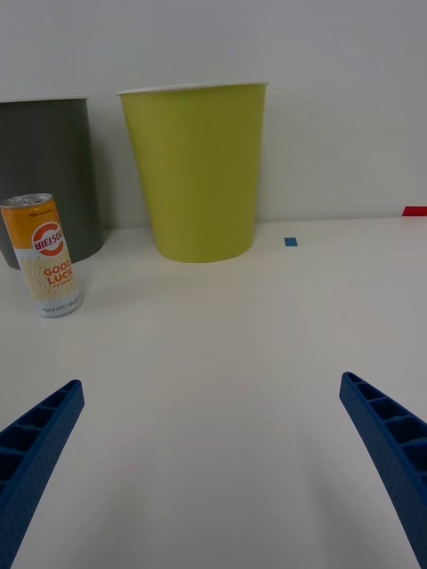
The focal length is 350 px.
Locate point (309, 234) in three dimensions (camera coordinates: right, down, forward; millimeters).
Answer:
(167, -88, 602)

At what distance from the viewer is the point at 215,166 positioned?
0.452 meters

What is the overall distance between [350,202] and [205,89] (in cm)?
37.6

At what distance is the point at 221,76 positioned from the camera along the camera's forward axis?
1.824 ft

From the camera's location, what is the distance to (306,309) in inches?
15.52

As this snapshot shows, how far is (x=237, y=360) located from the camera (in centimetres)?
32.4

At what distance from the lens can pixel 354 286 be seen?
1.420 feet

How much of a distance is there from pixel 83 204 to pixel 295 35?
0.416 m

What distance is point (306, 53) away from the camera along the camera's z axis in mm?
537

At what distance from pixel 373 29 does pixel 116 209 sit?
0.516 metres

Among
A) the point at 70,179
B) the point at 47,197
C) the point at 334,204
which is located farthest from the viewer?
the point at 334,204

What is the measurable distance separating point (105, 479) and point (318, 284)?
1.069 feet

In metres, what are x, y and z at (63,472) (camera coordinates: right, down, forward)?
(-0.101, 0.127, 0.234)

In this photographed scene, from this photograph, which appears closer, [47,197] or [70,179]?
[47,197]

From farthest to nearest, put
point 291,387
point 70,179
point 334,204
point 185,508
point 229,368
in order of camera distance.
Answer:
1. point 334,204
2. point 70,179
3. point 229,368
4. point 291,387
5. point 185,508

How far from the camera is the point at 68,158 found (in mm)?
489

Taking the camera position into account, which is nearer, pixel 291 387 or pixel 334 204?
pixel 291 387

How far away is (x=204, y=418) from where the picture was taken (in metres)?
0.268

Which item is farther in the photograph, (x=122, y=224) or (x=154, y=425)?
(x=122, y=224)

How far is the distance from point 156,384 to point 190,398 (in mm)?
36

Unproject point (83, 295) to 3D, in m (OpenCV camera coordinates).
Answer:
(-0.168, 0.013, 0.453)

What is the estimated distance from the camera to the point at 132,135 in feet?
1.543

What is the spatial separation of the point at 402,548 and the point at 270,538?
69 mm
